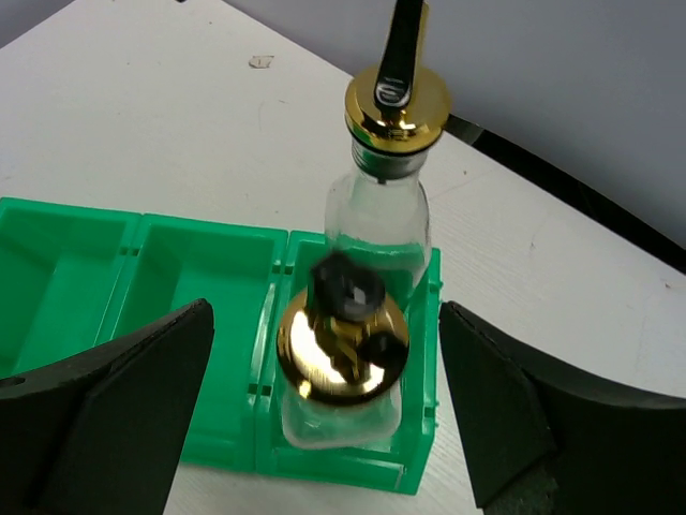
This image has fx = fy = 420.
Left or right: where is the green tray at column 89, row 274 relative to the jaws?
Left.
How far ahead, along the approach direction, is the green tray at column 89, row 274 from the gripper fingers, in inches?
Still 6 in.
